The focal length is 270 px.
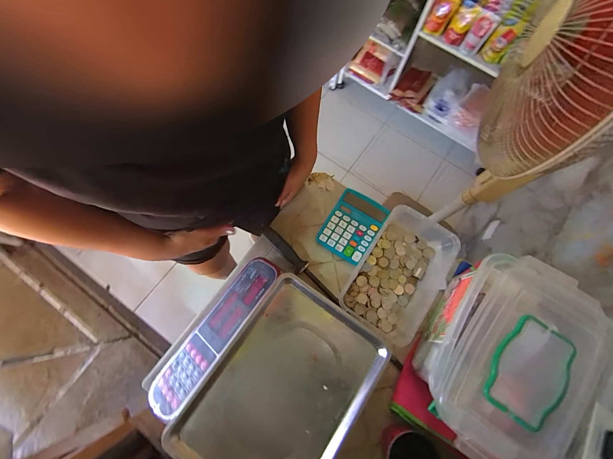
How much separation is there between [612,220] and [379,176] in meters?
1.09

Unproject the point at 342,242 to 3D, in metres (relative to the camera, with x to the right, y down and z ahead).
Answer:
(0.082, 0.029, 0.606)

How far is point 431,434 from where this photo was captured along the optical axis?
478 mm

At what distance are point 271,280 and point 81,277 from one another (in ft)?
3.98

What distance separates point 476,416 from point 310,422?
658mm

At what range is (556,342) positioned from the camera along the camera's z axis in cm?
39.8

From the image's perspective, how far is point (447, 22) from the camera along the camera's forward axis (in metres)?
1.00

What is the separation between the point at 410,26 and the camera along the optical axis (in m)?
1.11

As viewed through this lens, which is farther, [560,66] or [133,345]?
[133,345]

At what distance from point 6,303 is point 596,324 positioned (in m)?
2.02

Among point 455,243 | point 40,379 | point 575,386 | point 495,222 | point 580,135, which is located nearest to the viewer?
point 580,135

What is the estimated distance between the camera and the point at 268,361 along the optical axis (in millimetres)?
1025

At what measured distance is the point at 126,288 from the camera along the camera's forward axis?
48.30 inches

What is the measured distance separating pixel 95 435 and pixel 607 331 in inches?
61.02

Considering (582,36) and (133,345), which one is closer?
(582,36)

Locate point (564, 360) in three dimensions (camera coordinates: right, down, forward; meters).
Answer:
(0.377, 0.191, 0.392)

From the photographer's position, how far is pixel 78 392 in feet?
3.73

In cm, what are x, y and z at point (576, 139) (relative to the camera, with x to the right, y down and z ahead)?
(33.1, -11.0, 32.9)

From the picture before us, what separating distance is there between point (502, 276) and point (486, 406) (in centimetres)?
20.6

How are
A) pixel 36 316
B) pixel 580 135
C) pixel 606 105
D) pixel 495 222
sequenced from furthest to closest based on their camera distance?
1. pixel 36 316
2. pixel 495 222
3. pixel 580 135
4. pixel 606 105

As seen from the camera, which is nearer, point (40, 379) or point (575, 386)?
point (575, 386)

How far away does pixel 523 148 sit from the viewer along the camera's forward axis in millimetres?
404

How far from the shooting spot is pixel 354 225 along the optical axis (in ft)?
2.00
